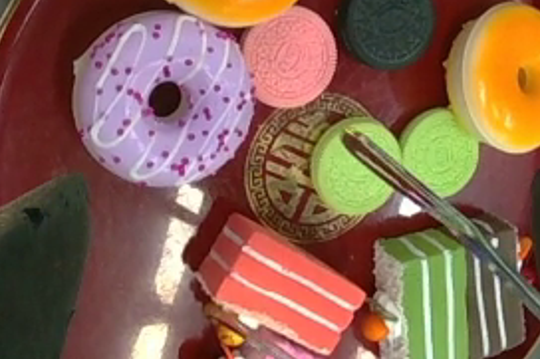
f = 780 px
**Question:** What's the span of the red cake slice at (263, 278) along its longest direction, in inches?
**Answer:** approx. 2.7 in

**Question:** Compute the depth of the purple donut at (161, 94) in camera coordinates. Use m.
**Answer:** approx. 0.307 m

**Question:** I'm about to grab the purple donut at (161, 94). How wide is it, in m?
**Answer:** approx. 0.066 m

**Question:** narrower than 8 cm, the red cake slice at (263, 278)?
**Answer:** yep

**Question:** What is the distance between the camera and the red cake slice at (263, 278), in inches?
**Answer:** approx. 12.6 in

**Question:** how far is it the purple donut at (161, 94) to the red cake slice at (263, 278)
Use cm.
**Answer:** approx. 8.7 cm

